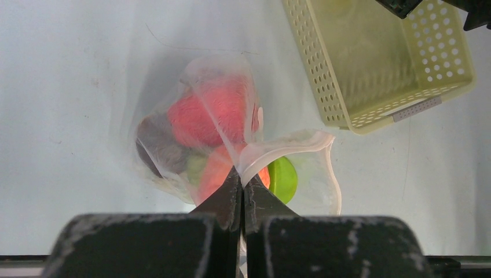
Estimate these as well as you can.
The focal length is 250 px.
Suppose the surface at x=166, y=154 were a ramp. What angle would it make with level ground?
about 45 deg

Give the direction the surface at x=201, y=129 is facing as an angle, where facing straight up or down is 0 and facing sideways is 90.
about 44 deg

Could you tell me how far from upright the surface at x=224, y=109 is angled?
about 46 deg

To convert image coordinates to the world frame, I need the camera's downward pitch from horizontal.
about 80 deg

